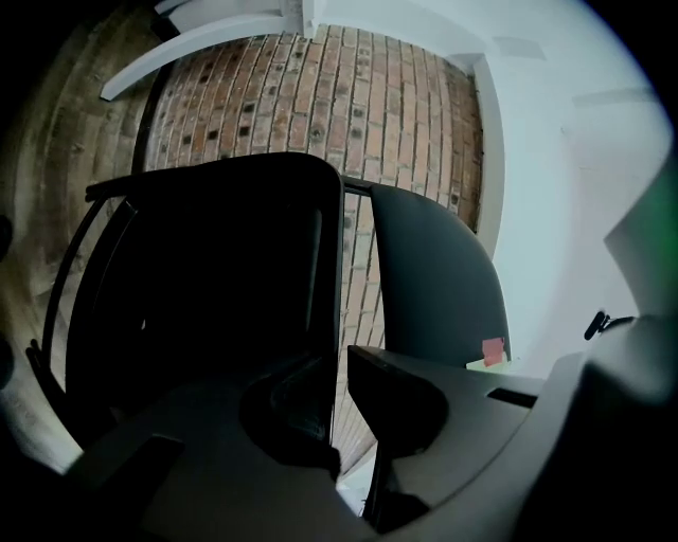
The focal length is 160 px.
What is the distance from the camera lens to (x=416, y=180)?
474 millimetres

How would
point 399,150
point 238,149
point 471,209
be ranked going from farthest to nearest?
point 471,209 → point 399,150 → point 238,149

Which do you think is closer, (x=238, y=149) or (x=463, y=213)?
(x=238, y=149)

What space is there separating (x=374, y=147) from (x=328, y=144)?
14.3 cm

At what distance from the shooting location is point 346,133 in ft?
1.334

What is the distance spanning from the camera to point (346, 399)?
2.547 ft

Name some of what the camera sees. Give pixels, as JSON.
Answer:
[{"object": "curved backrest", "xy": [436, 275]}, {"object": "dark seat panel", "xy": [201, 286]}]

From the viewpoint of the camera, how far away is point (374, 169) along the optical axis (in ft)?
1.477

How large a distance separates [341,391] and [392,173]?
40.25 inches

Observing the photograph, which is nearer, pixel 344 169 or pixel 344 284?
pixel 344 169

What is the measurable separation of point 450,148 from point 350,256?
0.573 m

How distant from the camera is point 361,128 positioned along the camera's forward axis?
40.5 cm

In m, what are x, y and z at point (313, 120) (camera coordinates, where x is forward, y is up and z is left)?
(0.381, 0.452, 0.075)

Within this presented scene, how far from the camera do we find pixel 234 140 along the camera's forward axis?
14.45 inches

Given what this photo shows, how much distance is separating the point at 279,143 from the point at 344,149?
0.199 meters

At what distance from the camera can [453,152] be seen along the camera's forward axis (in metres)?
0.453

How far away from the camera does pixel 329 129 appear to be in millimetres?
397

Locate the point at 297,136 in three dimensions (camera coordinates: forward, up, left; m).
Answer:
(0.392, 0.397, 0.121)
